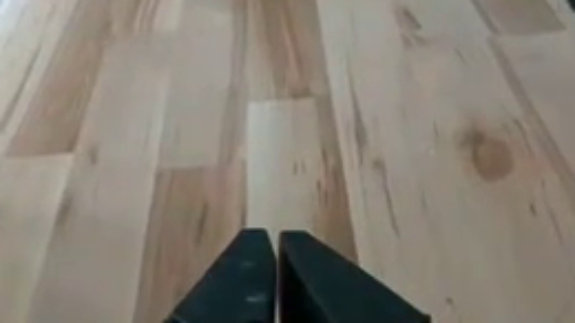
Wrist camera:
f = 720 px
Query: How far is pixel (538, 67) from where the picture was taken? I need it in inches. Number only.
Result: 15.2
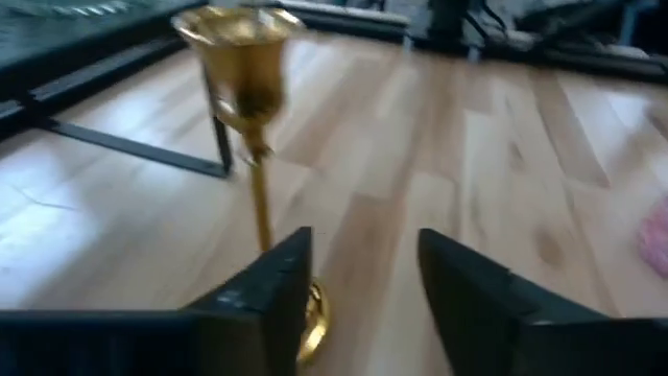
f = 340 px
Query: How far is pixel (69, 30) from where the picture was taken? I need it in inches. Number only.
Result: 6.1
